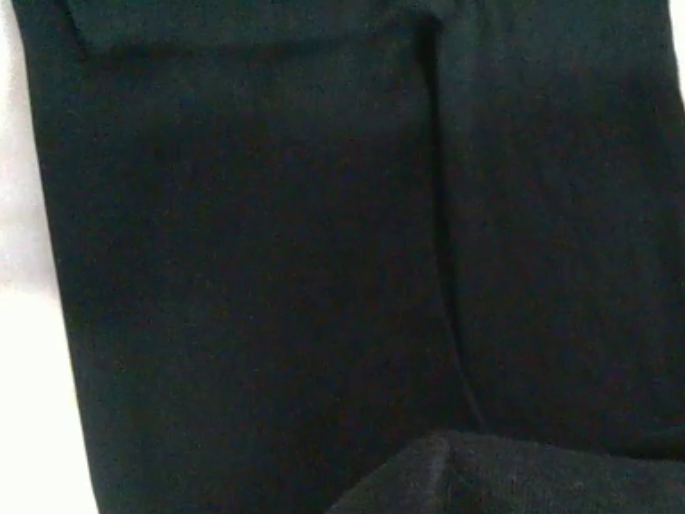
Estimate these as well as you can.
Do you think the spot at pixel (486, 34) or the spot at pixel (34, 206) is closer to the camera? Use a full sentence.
Comparing the spot at pixel (486, 34) and the spot at pixel (34, 206), the smaller distance from the camera belongs to the spot at pixel (34, 206).
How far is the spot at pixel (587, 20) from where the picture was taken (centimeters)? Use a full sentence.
The depth of the spot at pixel (587, 20) is 27.7 cm.
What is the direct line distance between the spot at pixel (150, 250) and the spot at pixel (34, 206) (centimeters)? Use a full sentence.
As the crow flies, the spot at pixel (150, 250) to the spot at pixel (34, 206) is 3.3 cm.
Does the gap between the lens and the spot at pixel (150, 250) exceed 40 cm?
no
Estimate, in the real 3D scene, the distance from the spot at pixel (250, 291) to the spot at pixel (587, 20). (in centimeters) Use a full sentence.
The spot at pixel (587, 20) lies at a distance from the spot at pixel (250, 291) of about 17.3 cm.
